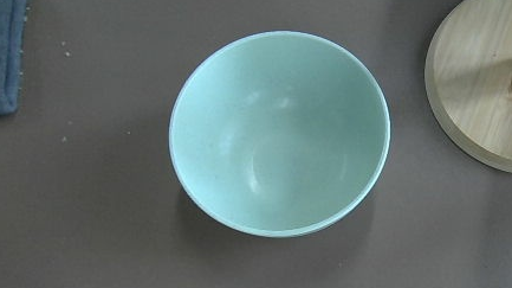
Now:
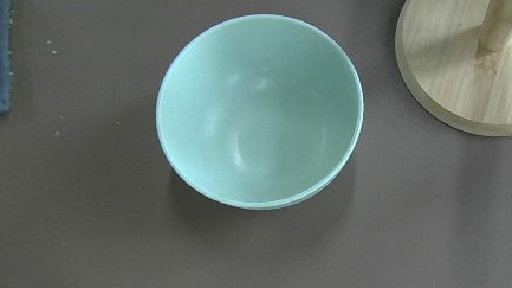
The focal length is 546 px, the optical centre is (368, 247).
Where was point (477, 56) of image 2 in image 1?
[510, 89]
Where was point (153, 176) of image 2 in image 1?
[161, 191]
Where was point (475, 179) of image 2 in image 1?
[501, 218]
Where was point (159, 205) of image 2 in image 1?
[164, 223]
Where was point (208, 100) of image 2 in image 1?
[225, 116]
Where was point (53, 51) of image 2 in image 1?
[67, 53]
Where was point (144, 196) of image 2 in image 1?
[150, 211]
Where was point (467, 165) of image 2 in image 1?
[493, 203]
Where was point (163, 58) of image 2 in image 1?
[181, 68]
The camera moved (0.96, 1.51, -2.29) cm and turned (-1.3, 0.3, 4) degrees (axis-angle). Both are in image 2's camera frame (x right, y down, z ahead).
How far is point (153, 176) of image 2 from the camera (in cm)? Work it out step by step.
Same point in image 1: (161, 191)
Lens distortion: small
With the camera's turn undone = (161, 191) rotated by (1.3, -0.3, -4) degrees = (153, 193)
Disparity in y = 193 - 176 = 17 px
Pixels from centre = 193 - 247 = -54 px
Depth = (focal length * move down - pixels from centre * move ahead) / disparity = (546 * 1.51 - (-54) * (-2.29)) / 17 = (824.46 - 123.66) / 17 = 700.8 / 17 = 41.2 cm
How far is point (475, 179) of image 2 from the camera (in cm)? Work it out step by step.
Same point in image 1: (501, 218)
Lens distortion: small
With the camera's turn undone = (501, 218) rotated by (1.3, -0.3, -4) degrees = (495, 196)
Disparity in x = 495 - 475 = 20 px
Pixels from centre = 495 - 368 = 127 px
Depth = (focal length * move right - pixels from centre * move ahead) / disparity = (546 * 0.96 - 127 * (-2.29)) / 20 = (524.16 - (-290.83)) / 20 = 814.99 / 20 = 40.7 cm
